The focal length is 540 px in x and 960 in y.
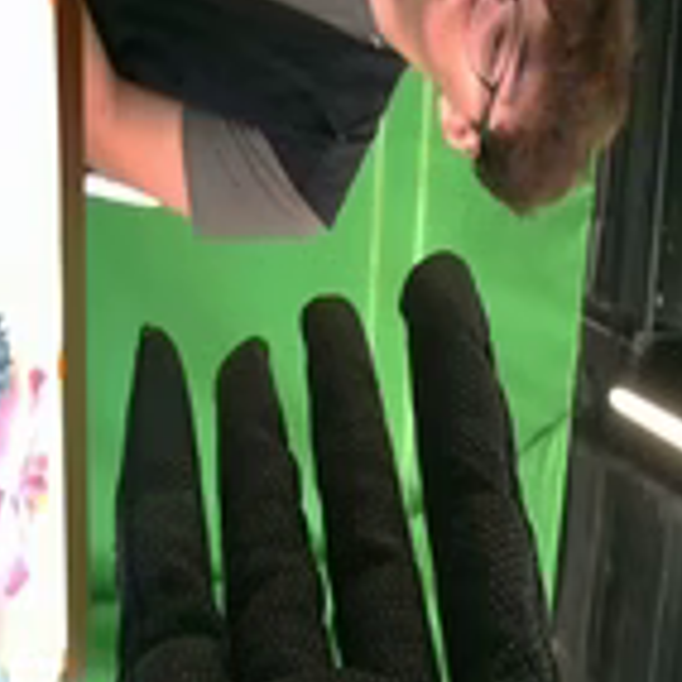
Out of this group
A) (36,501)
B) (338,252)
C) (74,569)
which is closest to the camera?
(36,501)

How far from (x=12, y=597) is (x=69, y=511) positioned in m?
0.097

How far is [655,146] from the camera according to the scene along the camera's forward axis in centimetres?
230.7

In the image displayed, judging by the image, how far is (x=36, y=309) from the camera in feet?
1.224

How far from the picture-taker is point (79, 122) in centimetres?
45.2

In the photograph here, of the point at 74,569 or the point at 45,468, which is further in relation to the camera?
the point at 74,569

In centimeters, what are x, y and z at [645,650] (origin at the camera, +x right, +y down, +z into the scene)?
(120.2, 68.7, 207.8)

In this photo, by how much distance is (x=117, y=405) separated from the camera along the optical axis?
1426 mm

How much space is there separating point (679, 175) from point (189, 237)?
1.881 m

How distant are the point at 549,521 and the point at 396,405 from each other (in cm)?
48.6

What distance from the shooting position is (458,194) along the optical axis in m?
1.457

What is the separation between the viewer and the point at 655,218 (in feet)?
7.397

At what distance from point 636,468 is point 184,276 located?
186.8 centimetres

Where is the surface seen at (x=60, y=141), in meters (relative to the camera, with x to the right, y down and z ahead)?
(-0.211, -0.084, 0.413)

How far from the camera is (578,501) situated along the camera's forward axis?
8.393 ft

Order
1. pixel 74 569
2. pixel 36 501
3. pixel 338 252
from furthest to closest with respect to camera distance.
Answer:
pixel 338 252 → pixel 74 569 → pixel 36 501

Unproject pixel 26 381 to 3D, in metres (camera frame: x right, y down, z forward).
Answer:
(-0.204, 0.015, 0.349)

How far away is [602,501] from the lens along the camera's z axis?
7.916 feet

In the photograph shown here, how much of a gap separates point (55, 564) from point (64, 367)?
85mm

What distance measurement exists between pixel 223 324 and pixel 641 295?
179.6 centimetres

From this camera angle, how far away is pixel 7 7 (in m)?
0.335

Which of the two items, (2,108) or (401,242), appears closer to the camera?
(2,108)

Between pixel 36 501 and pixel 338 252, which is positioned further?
pixel 338 252
